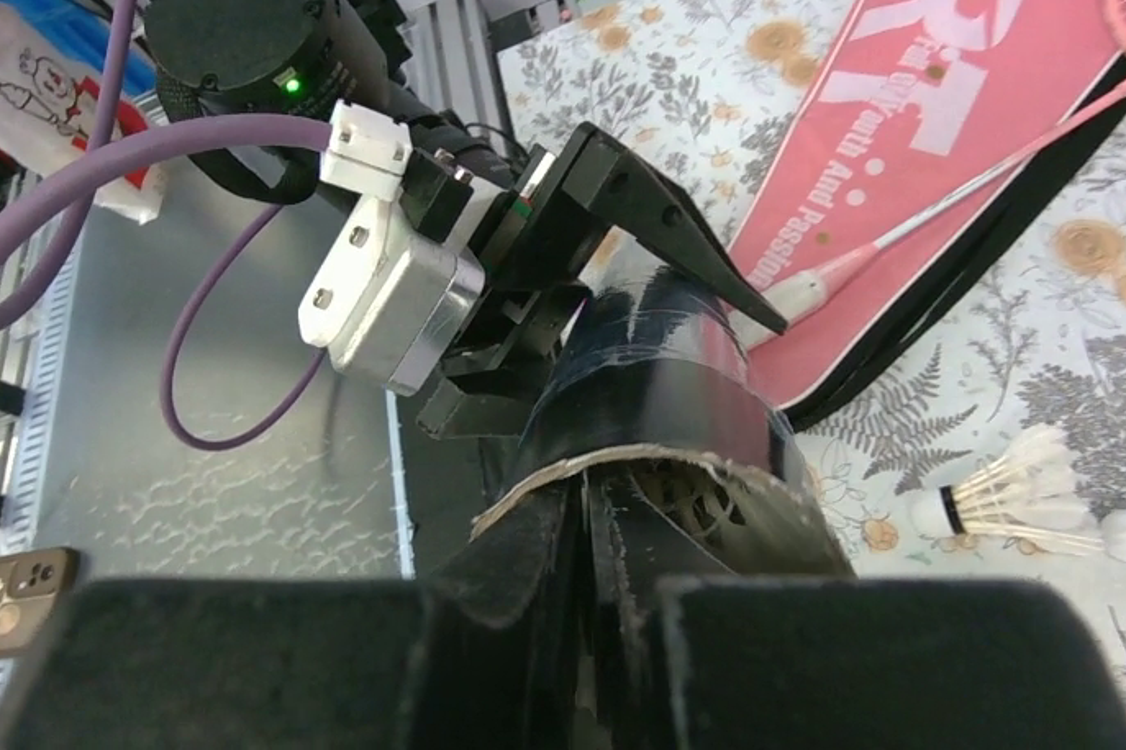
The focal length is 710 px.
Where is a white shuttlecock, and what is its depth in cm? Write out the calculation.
Pixel: (1015, 500)
Edges: (927, 536), (1074, 485)
Size in pixels = sqrt((1074 - 927)^2 + (536 - 485)^2) = 156 px
Real size: about 7.7 cm
Depth = focal length * real size / size in pixels = 710 * 7.7 / 156 = 35.0 cm
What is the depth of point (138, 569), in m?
0.538
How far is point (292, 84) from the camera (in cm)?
20.7
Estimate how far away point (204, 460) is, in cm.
56.2
